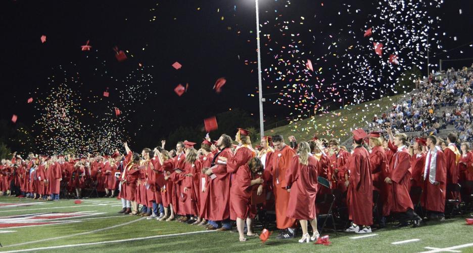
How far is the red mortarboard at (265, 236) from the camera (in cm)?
814.1
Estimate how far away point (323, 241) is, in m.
8.02
